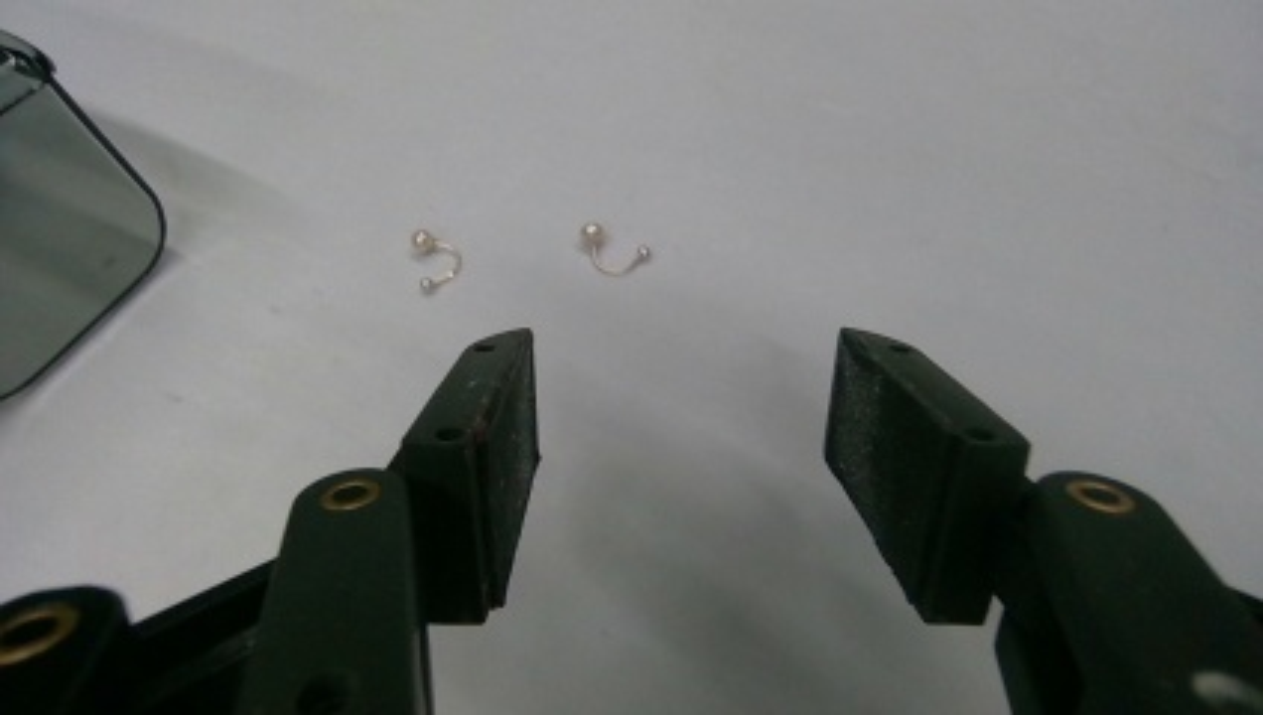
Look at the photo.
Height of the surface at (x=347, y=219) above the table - 0 cm
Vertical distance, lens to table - 12 cm
